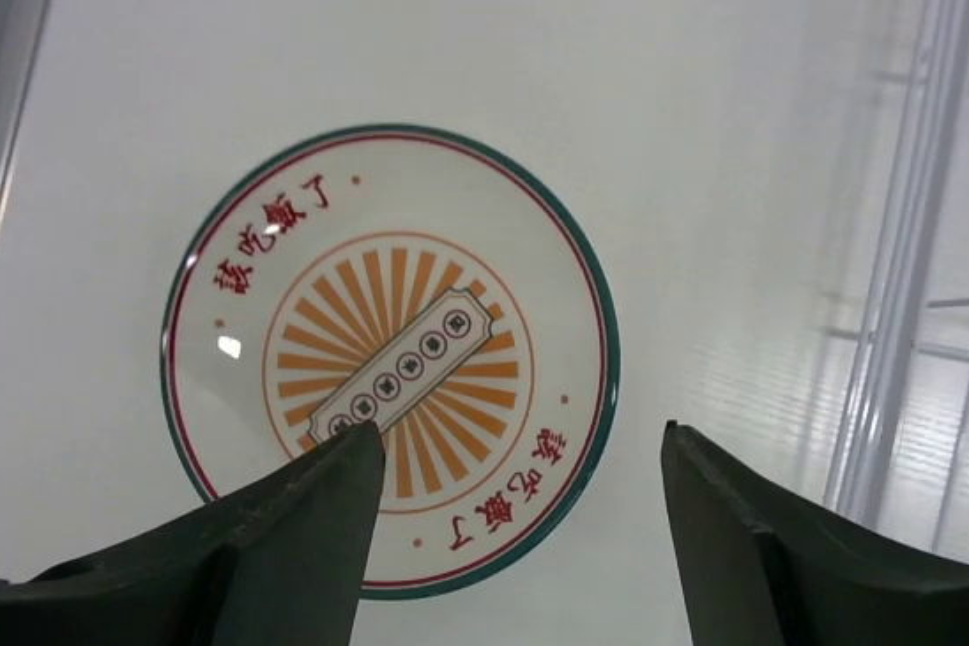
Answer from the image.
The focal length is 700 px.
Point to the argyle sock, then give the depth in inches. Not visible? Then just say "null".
null

Tell me how much farther the gripper must advance to line up with the rack at (915, 282). Not visible? Then just say "null".
4.9 in

